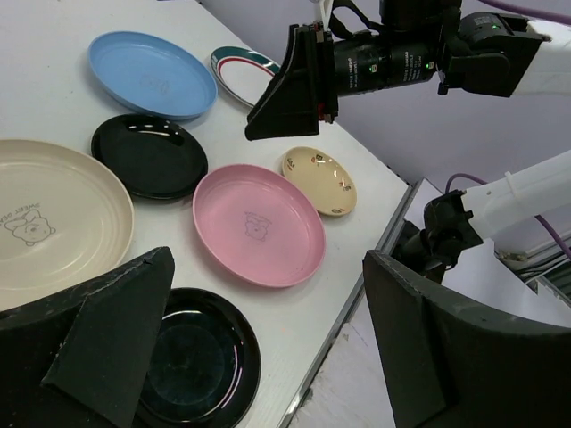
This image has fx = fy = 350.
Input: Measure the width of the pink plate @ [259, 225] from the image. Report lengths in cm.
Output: Around 20.0 cm
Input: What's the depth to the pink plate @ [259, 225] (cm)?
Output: Around 50.7 cm
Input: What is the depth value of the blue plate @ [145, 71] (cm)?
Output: Around 57.7 cm
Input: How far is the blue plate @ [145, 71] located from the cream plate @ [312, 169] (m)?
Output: Around 0.328 m
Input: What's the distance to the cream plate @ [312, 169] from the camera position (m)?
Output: Around 0.638 m
